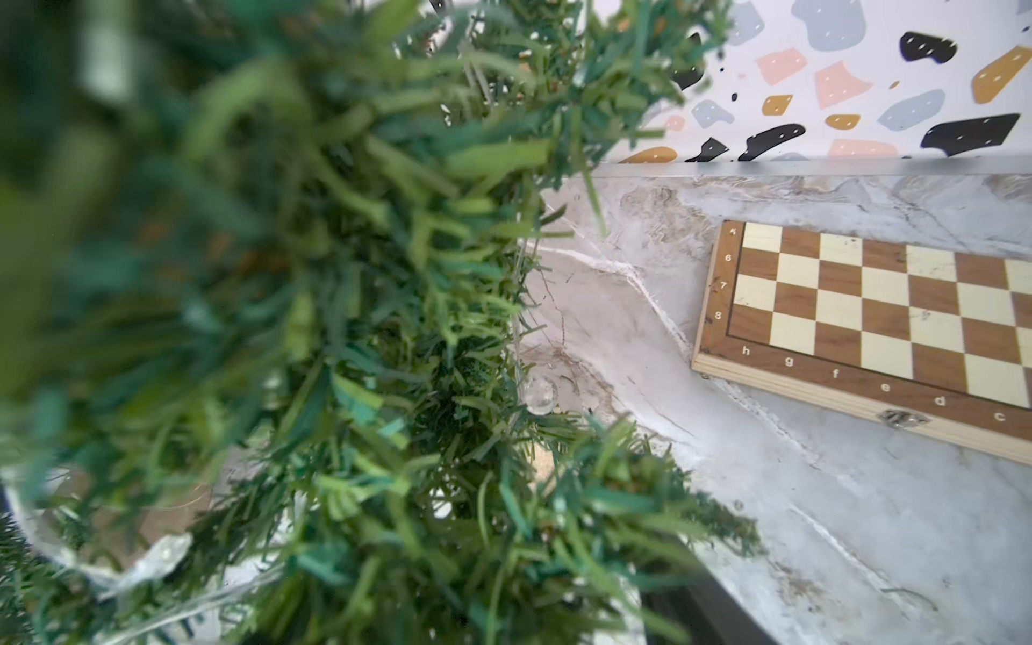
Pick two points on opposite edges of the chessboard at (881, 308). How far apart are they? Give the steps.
Actual span: about 12.4 cm
Opposite edges: (861, 416), (894, 243)
Span in pixels = sqrt((894 - 861)^2 + (416 - 243)^2) = 176 px
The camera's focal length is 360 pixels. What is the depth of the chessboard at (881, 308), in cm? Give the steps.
Depth = focal length * actual span / span in pixels = 360 * 12.4 / 176 = 25.4 cm
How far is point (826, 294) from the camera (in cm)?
25.7
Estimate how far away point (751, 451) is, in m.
0.25
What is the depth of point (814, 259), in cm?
27.0
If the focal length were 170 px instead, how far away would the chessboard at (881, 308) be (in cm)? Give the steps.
Depth = focal length * actual span / span in pixels = 170 * 12.4 / 176 = 12.0 cm
